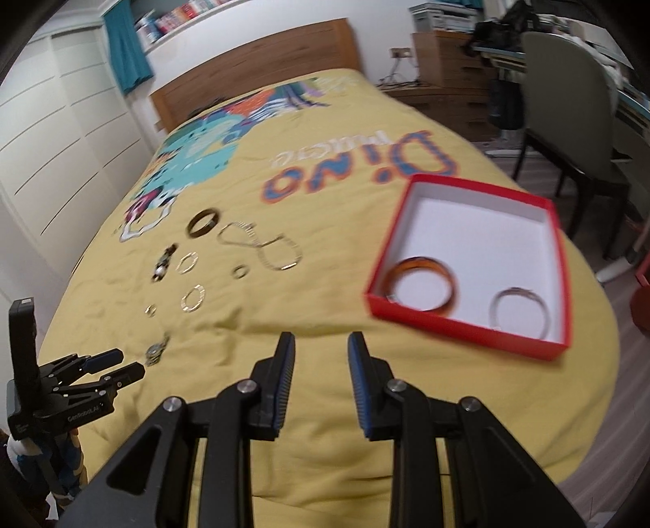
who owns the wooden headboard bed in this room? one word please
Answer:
unknown
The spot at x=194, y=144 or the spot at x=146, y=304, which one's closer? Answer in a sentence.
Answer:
The nearer one is the spot at x=146, y=304.
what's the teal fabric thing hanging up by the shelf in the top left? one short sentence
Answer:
it looks like a curtain.
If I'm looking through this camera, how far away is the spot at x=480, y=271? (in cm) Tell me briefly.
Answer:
23.4 centimeters.
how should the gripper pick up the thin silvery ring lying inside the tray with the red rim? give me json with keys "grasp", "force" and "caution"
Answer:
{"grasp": "pinch one side of the band between the fingertips", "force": "light", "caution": "don't squeeze across the whole ring, it could bend, and keep clear of the tray's raised edge"}
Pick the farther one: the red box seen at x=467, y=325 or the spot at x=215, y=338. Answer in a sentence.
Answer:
The spot at x=215, y=338, it's more distant.
